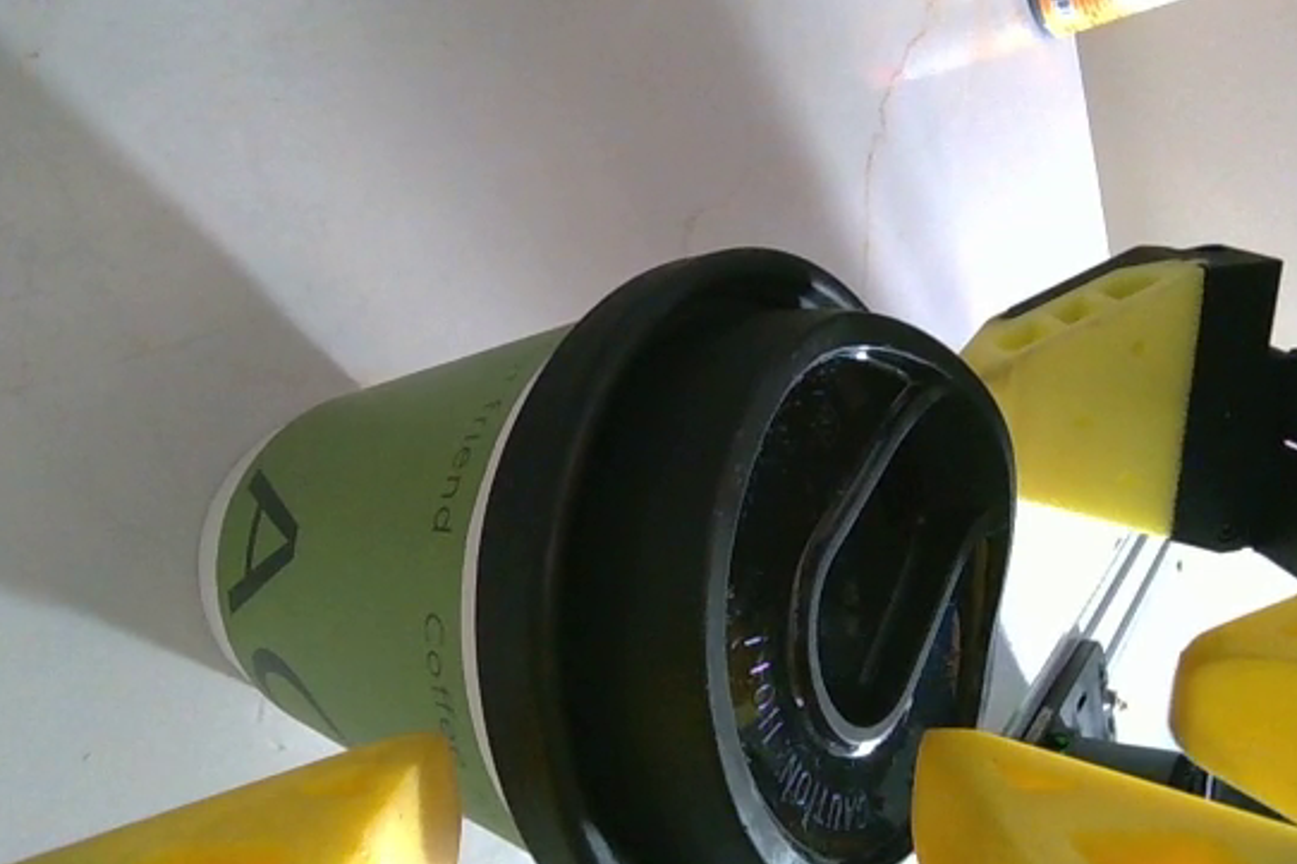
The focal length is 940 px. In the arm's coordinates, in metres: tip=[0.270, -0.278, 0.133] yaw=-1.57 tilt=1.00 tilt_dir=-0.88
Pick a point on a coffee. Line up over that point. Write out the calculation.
Coffee: at (620, 621)
Where the gripper would land: (684, 779)
Offset right in the picture ≈ -0.006 m
Offset up in the picture ≈ 0.016 m
Picture right, in the arm's axes = (cos(yaw), sin(yaw)) = (cos(-1.57), sin(-1.57)) = (0.001, -1.000)
Picture up, in the arm's axes = (-sin(yaw), cos(yaw)) = (1.000, 0.001)
Move = offset right × picture right + offset up × picture up = -0.006 × (0.001, -1.000) + 0.016 × (1.000, 0.001) = (0.016, 0.006) m
New position = tip + move = (0.270, -0.278) + (0.016, 0.006) = (0.286, -0.272) m
Distance to move = √(0.016² + 0.006²) = 0.017 m
Lined up already (within 0.02 m)? 0.017 < 0.02, so yes
